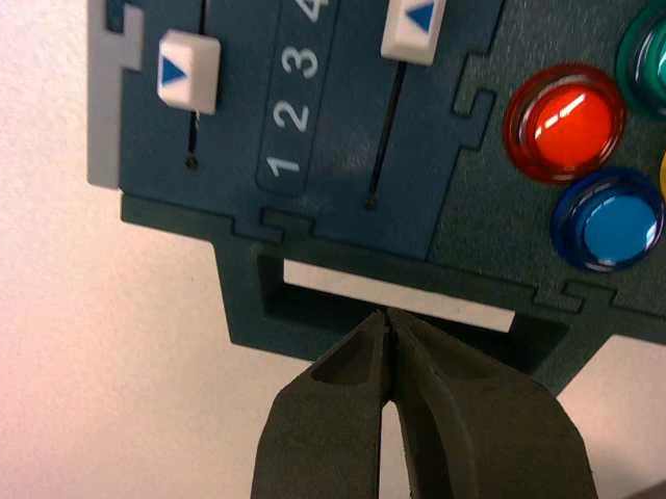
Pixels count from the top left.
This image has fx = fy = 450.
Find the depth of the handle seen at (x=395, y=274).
Approx. 15 cm
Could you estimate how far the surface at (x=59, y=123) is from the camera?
Approx. 23 cm
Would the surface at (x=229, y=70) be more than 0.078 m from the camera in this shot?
Yes
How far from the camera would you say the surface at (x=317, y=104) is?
Approx. 13 cm
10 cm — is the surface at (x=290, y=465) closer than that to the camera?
Yes
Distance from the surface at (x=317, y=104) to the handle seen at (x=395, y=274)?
Approx. 6 cm
